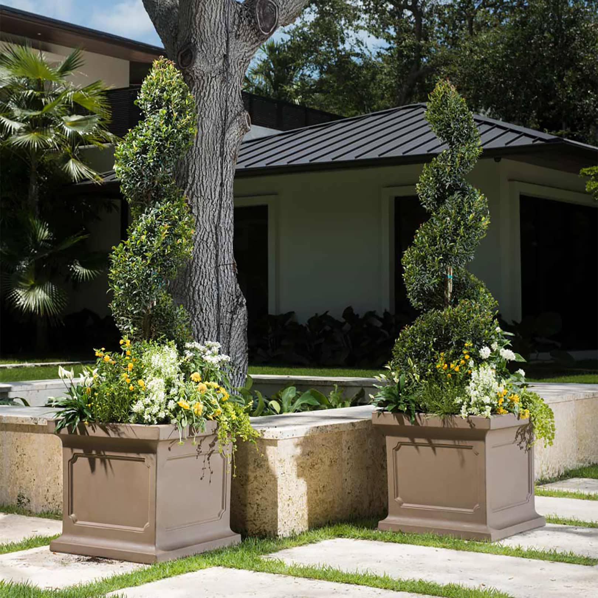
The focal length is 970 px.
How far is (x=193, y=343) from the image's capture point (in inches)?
227

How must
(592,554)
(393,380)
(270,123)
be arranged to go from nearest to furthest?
(592,554), (393,380), (270,123)

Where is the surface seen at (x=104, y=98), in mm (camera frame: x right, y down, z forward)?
(-3501, -3607, 17547)

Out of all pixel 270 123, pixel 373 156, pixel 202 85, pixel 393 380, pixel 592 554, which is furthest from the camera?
pixel 270 123

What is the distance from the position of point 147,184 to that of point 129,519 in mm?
2038

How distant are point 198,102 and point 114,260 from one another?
1982 mm

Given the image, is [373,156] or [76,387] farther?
[373,156]

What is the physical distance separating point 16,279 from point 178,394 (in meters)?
12.8

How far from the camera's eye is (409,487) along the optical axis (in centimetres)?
579

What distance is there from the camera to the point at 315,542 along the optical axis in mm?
5551

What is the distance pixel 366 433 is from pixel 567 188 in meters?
11.5

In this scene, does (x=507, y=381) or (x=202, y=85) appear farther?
(x=202, y=85)

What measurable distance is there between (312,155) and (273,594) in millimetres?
11547

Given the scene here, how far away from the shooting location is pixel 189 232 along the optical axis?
585 cm

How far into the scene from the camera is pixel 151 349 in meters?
5.41

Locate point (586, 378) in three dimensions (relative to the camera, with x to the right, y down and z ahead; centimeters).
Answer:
(347, 96, 1174)

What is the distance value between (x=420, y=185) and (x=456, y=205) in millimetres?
337

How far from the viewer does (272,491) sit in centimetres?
561

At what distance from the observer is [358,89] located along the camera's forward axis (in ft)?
123

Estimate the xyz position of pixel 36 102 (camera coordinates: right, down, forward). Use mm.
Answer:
(-4657, -3490, 17297)

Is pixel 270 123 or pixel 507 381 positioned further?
pixel 270 123

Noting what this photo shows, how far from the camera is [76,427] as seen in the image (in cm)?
526

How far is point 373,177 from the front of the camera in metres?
16.2
